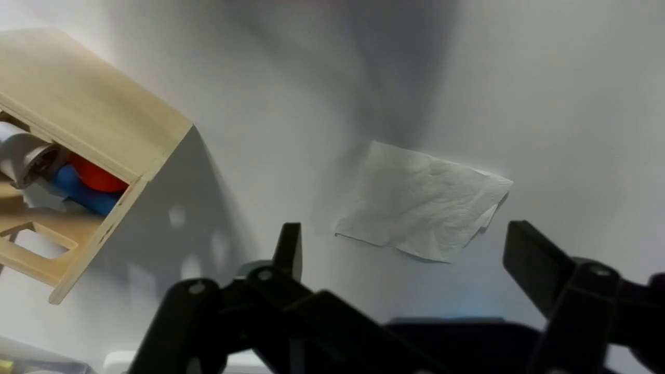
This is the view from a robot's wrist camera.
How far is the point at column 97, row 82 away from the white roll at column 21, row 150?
Around 9.9 centimetres, point to point.
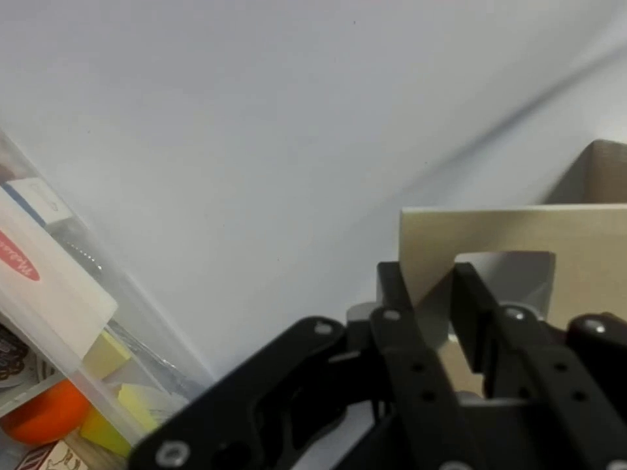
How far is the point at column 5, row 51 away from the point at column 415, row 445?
Around 30.2 centimetres, point to point.
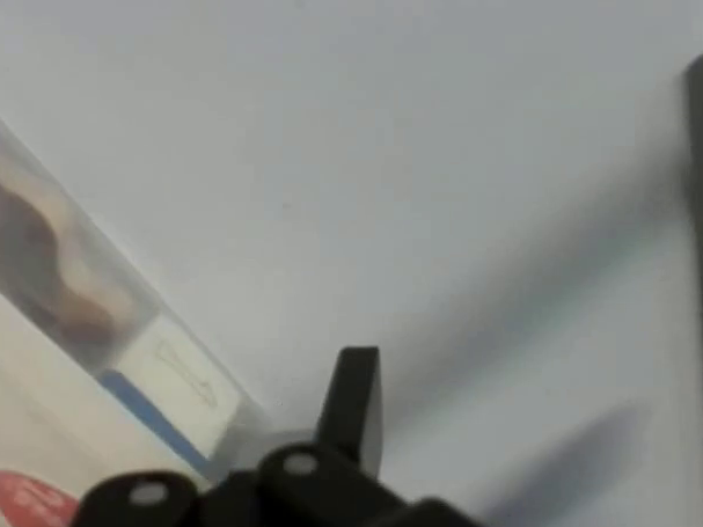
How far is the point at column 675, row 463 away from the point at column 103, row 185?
Around 15.5 centimetres, point to point.
